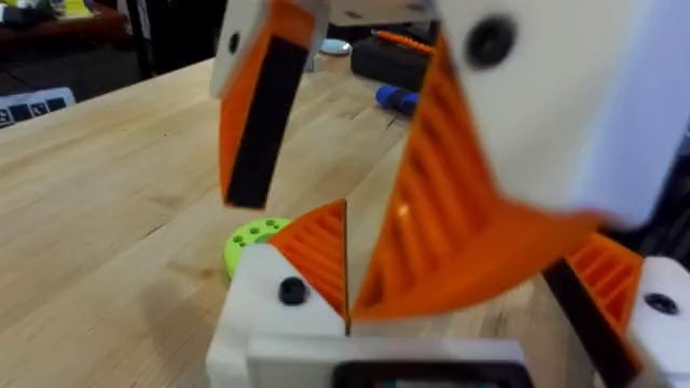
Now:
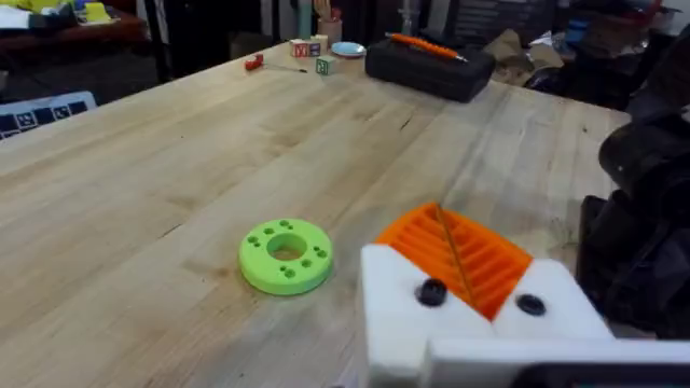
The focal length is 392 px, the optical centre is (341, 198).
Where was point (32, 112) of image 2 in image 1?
[8, 108]
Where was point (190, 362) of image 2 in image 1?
[174, 364]
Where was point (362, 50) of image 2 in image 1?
[348, 47]
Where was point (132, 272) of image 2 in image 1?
[113, 273]
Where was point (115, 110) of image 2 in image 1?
[95, 107]
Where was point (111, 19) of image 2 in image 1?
[90, 13]
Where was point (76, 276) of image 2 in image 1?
[55, 278]
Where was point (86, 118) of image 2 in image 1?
[64, 115]
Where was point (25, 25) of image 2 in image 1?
[1, 18]
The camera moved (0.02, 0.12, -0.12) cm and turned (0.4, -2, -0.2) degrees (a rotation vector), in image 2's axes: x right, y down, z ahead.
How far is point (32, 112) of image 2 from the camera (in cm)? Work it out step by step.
In image 1: (8, 108)
Lens distortion: small
With the camera's turn undone = (8, 108) rotated by (-0.4, 2, 0.2) degrees = (32, 112)
Shift in x = 32 - 32 = 0 px, too small to triangulate
Depth by eye: about 129.3 cm
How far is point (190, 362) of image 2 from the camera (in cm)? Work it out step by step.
In image 1: (174, 364)
Lens distortion: small
With the camera's turn undone = (174, 364) rotated by (-0.4, 2, 0.2) degrees = (189, 364)
Shift in y = 364 - 362 = 2 px, too small to triangulate
Depth by eye: about 29.8 cm
